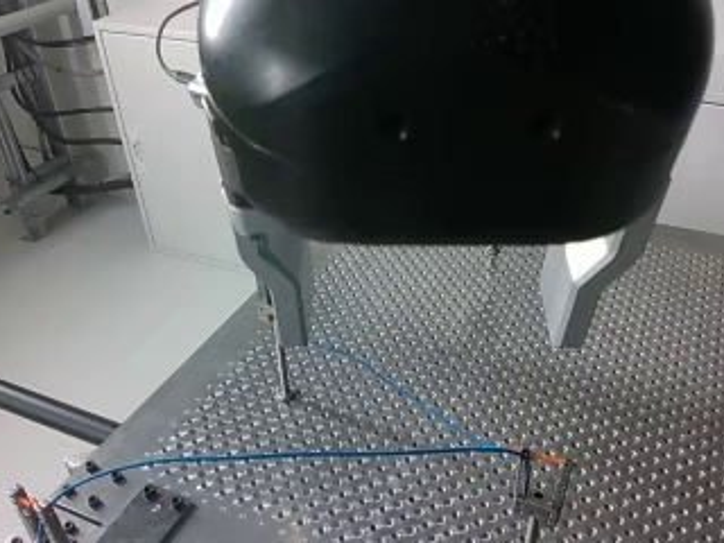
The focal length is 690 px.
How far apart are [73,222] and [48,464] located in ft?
3.399

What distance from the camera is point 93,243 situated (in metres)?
2.230

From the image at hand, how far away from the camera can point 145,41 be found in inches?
68.65

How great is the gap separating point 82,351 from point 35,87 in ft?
2.955

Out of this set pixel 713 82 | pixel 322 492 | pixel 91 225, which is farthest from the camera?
pixel 91 225

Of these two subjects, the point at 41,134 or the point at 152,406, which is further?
the point at 41,134

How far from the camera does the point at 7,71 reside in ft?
6.972

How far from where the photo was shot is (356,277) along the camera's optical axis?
0.892 metres

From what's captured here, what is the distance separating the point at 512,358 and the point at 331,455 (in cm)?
23.7

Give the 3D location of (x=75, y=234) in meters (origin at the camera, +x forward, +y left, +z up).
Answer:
(2.285, 0.937, 0.122)

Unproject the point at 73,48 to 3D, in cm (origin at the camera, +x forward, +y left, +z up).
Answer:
(214.0, 87.8, 67.8)

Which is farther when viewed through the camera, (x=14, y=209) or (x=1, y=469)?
(x=14, y=209)

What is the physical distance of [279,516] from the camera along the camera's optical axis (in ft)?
1.962

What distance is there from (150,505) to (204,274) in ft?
4.940

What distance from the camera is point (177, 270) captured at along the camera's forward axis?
6.882ft

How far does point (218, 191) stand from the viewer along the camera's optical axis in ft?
6.320

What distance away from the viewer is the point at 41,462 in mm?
1543

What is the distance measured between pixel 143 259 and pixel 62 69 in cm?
63.5

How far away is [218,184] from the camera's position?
1.912 meters

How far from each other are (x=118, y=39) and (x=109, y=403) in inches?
35.88

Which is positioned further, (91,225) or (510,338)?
(91,225)

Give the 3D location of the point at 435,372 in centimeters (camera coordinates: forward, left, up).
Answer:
(74.0, -8.0, -10.9)

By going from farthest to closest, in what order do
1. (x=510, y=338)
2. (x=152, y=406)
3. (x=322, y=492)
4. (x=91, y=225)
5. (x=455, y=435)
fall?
(x=91, y=225), (x=510, y=338), (x=152, y=406), (x=455, y=435), (x=322, y=492)
